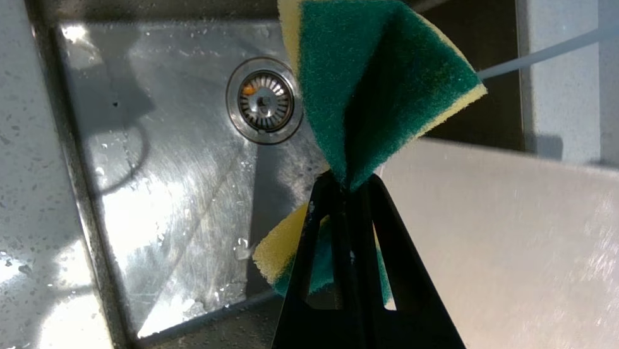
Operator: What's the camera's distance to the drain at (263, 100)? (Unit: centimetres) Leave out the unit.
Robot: 53.8
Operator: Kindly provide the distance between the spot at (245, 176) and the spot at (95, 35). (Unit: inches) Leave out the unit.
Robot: 8.8
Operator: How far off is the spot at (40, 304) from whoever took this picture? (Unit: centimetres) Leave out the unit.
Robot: 24.8
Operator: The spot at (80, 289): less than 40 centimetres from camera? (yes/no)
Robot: yes
